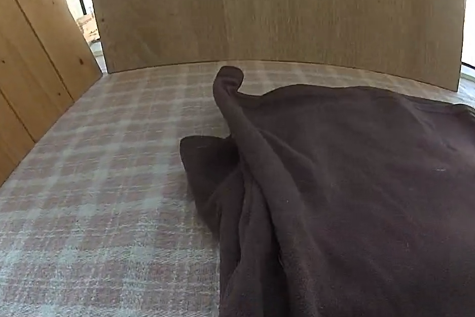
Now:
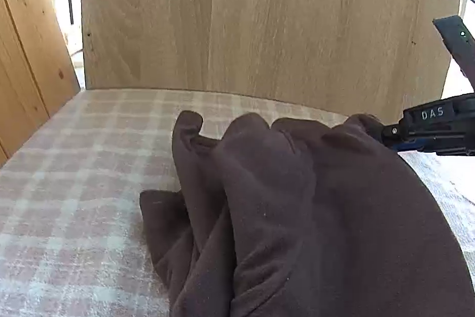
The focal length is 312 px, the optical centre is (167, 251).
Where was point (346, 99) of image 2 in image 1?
[369, 54]
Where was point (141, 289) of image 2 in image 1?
[182, 244]
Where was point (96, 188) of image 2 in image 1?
[126, 157]
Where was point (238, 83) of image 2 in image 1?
[258, 50]
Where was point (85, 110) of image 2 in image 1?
[109, 92]
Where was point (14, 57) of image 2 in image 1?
[31, 47]
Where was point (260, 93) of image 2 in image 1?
[282, 56]
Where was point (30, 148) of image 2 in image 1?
[57, 131]
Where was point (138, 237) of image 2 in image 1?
[175, 194]
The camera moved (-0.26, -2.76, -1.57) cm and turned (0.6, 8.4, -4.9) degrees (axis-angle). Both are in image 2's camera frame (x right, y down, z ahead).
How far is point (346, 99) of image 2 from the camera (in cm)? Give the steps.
Same point in image 1: (369, 54)
Lens distortion: too large to triangulate
Depth by eye: about 35.9 cm
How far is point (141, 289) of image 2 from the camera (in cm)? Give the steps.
Same point in image 1: (182, 244)
Lens distortion: small
Corrected for the turn = (182, 244) rotated by (-0.6, -8.4, 4.9) degrees = (137, 247)
Parallax in y = 247 - 289 = -42 px
Pixels from centre = 247 - 251 = -4 px
Depth = (focal length * move down - pixels from centre * move ahead) / parallax = (312 * (-2.76) - (-4) * (-1.57)) / (-42) = (-861.12 - 6.28) / (-42) = -867.4 / (-42) = 20.7 cm
